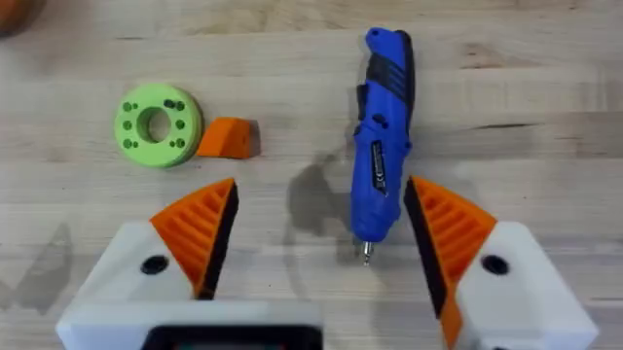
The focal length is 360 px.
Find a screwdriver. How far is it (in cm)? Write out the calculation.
Position in the image: (385, 93)
Edge pixels: (377, 242), (389, 30)
Size in the image = sqrt((389 - 377)**2 + (242 - 30)**2) = 212 px
Physical size ~ 19.8 cm
Distance from the camera = focal length * physical size / size in the image = 360 * 19.8 / 212 = 33.6 cm
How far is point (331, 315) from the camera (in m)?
0.375
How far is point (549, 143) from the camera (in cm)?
35.3
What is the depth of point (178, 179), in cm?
38.8
